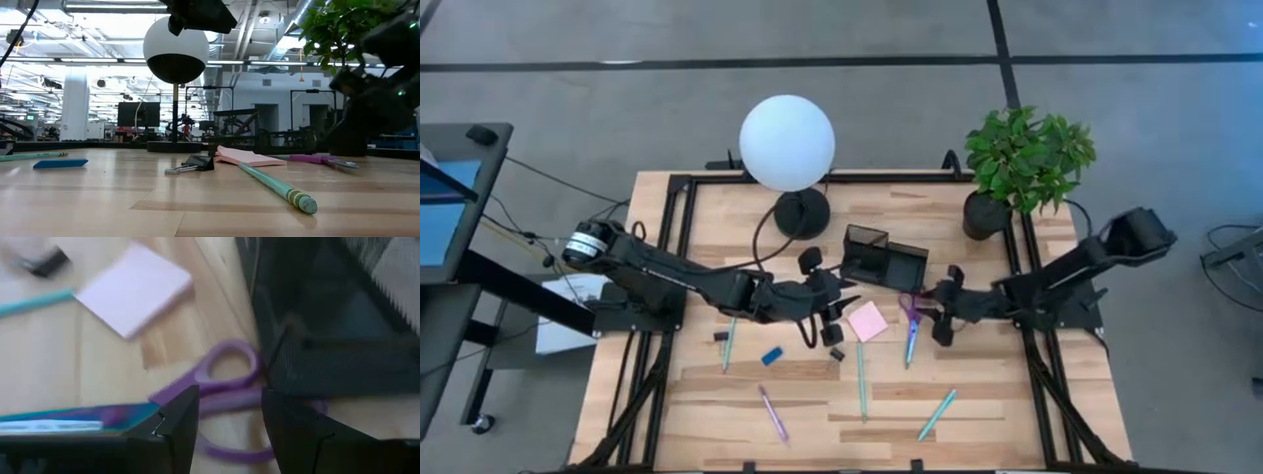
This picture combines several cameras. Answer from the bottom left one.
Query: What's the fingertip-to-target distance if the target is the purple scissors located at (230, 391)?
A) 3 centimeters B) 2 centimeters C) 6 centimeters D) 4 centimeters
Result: B)
